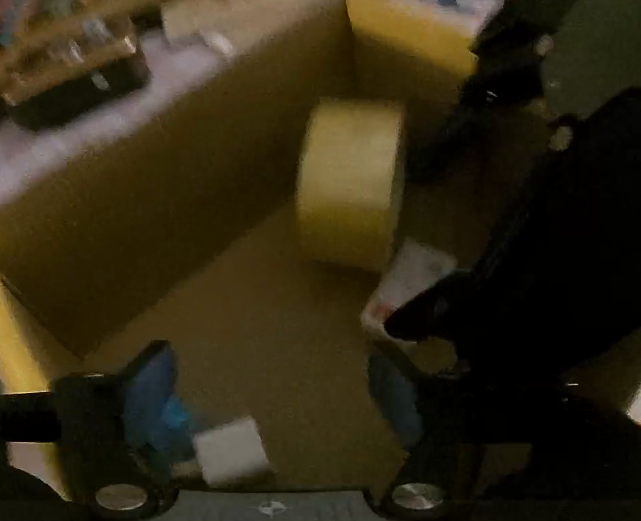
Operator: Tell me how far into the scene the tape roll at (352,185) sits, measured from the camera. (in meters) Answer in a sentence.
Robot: I'd say 0.221 metres.
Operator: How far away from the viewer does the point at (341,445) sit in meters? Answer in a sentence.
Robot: It's roughly 0.223 metres from the lens.
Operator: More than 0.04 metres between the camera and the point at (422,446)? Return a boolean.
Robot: True
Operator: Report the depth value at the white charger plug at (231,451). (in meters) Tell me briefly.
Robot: Roughly 0.200 metres from the viewpoint.
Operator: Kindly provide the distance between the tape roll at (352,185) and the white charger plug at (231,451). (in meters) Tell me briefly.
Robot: Best guess: 0.126 metres.
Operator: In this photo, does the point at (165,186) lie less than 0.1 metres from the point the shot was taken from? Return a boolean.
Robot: False
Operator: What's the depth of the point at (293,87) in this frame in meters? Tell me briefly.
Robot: Approximately 0.257 metres.
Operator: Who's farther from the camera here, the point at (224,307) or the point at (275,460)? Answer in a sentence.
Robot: The point at (224,307) is farther.
